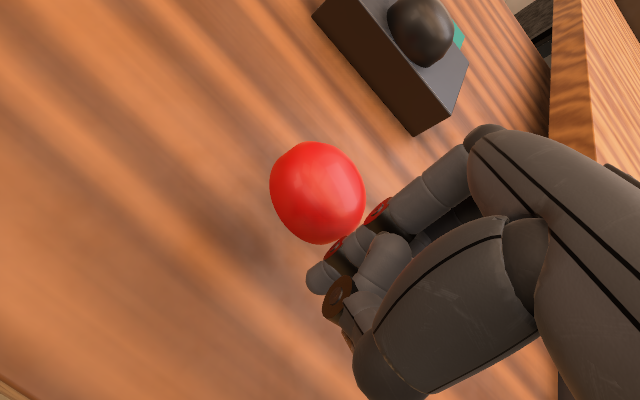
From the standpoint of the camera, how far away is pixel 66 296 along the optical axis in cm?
15.8

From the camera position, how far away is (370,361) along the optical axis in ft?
0.297

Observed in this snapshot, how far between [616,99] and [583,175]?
2.208 feet

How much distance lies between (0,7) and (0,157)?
0.070 m

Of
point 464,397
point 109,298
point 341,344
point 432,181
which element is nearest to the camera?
point 432,181

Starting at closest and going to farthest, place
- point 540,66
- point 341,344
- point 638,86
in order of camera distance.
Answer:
point 341,344
point 540,66
point 638,86

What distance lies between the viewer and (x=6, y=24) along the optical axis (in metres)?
0.178

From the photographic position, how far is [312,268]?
0.498 ft

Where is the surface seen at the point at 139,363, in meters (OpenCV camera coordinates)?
(-0.071, 0.064, 0.166)

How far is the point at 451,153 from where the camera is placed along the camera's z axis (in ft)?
0.395

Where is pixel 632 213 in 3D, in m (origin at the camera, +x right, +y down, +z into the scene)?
(0.049, 0.002, 0.066)

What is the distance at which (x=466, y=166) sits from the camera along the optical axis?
11.7 centimetres

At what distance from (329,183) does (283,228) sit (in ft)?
0.204

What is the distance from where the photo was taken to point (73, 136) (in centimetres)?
18.0

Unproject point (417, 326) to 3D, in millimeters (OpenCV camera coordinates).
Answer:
(19, 24, 81)

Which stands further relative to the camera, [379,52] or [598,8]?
[598,8]

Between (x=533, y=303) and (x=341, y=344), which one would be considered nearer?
(x=533, y=303)

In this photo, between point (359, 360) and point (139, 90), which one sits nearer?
point (359, 360)

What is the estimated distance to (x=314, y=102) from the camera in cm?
29.2

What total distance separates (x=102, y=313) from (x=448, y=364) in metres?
0.138

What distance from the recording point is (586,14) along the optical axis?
72.0cm

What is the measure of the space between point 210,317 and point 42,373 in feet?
0.214
